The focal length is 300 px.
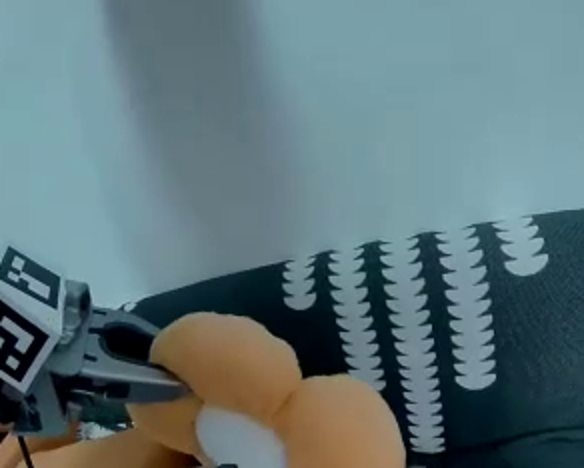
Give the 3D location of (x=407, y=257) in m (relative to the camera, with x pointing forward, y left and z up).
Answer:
(0.321, -0.126, -0.021)

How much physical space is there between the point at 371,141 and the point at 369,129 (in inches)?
0.52

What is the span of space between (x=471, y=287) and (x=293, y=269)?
216 millimetres

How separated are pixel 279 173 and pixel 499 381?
0.360 metres

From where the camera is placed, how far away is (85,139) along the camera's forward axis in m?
0.484

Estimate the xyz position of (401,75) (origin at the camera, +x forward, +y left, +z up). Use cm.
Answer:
(30.4, -10.7, 17.0)

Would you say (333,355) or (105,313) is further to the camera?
(333,355)

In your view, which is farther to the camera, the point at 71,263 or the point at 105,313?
the point at 71,263

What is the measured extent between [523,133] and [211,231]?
1.350 feet

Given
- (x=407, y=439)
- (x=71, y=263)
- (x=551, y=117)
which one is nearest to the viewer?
(x=551, y=117)

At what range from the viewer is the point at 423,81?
0.298 m

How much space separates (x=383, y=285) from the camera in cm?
32.4

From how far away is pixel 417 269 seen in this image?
31.0 cm

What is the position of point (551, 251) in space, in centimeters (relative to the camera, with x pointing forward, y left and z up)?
(24.8, -25.8, -0.1)

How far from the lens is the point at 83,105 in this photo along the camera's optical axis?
18.13 inches

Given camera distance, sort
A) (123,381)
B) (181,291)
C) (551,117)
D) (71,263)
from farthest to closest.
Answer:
(71,263) → (181,291) → (551,117) → (123,381)

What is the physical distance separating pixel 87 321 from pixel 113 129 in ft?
1.111

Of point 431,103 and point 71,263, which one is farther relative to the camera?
point 71,263

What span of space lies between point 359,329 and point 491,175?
0.229 meters

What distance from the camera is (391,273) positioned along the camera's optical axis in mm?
322

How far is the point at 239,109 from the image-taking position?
0.379 m

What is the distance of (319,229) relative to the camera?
1.291 ft

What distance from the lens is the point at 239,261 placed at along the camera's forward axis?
45.7 cm
